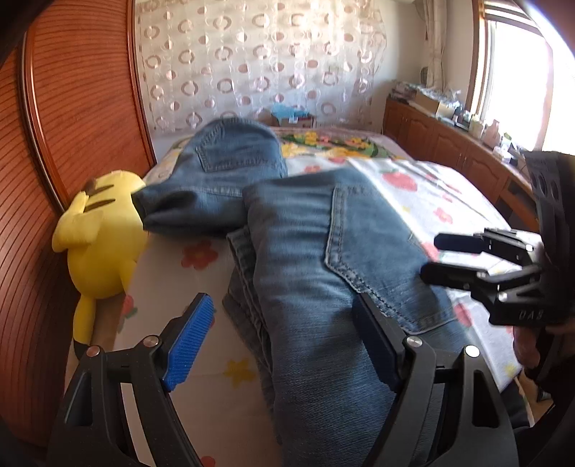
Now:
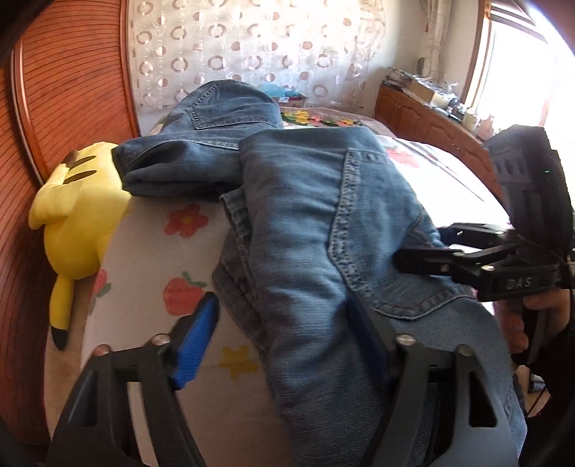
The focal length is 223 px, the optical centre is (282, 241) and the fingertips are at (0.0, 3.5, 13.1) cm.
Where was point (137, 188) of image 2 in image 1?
[155, 228]
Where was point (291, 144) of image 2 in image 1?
[287, 188]
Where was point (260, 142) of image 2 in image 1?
[261, 188]
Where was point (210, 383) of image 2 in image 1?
[214, 390]
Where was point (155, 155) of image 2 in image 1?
[169, 201]
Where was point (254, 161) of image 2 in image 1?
[256, 204]
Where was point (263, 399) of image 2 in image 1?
[258, 402]
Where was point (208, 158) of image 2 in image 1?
[214, 206]
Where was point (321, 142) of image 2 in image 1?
[313, 183]
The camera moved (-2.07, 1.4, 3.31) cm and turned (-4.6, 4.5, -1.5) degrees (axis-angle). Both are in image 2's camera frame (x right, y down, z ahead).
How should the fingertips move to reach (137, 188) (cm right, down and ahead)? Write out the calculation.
Match in image 1: (155, 228)
Lens distortion: too large to triangulate
Estimated depth ~ 16.0 cm
Right of the camera ~ -12.5 cm
Down from the camera ~ -4.7 cm
From the fingertips = (right, down, depth) - fingertips = (-12.5, -4.7, 16.0) - (0.0, 3.5, 13.1) = (-12.5, -8.2, 2.9) cm
Is that point where the fingertips would close? no
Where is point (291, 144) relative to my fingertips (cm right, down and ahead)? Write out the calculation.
Match in image 1: (287, 188)
Lens distortion: too large to triangulate
Estimated depth ~ 15.3 cm
Right of the camera ~ 0.7 cm
Down from the camera ~ -7.1 cm
From the fingertips = (right, down, depth) - fingertips = (0.7, -7.1, 15.3) - (0.0, 3.5, 13.1) = (0.7, -10.6, 2.2) cm
Is that point where the fingertips would close? no
